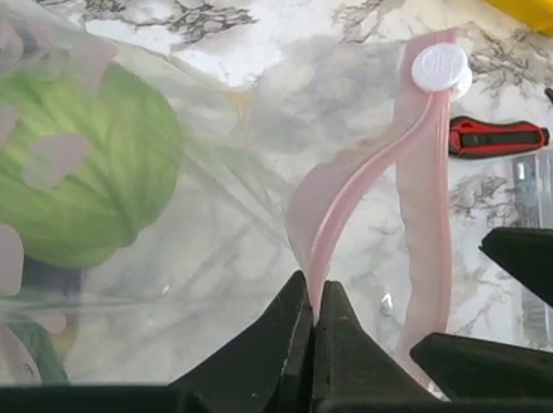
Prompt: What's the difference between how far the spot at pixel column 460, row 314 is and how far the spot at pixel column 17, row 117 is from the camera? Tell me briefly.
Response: Close to 0.262 metres.

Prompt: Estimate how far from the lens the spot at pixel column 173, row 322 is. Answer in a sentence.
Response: Its depth is about 0.413 metres.

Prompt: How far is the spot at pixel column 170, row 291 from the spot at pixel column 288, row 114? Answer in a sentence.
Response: I'd say 0.163 metres.

